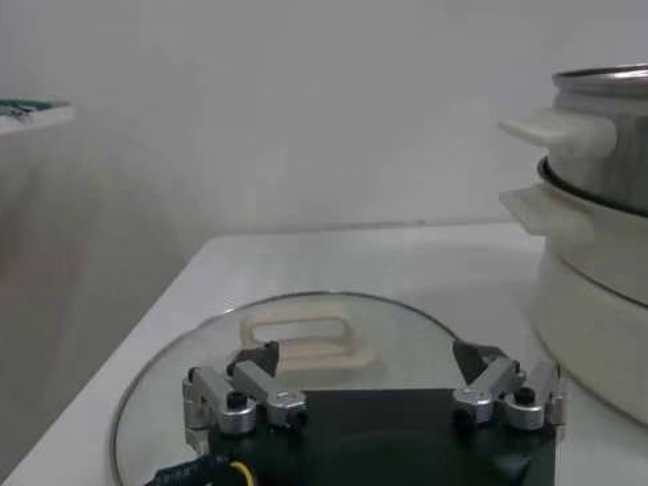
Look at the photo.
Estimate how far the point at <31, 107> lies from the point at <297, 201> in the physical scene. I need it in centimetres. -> 34.1 centimetres
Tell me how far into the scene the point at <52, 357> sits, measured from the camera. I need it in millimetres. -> 819 millimetres
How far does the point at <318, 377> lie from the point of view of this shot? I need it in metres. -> 0.344 metres
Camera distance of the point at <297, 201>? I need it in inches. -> 26.1 inches
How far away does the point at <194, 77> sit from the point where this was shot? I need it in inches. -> 23.6 inches
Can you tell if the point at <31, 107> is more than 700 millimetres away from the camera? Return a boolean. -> False
